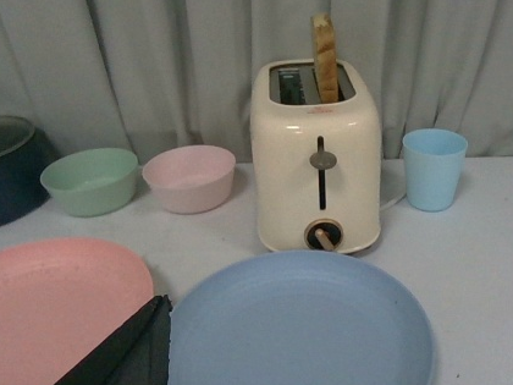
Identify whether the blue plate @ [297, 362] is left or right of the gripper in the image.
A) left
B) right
A

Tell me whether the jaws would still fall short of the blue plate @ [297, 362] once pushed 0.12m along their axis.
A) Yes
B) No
A

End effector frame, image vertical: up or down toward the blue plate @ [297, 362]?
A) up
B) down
B

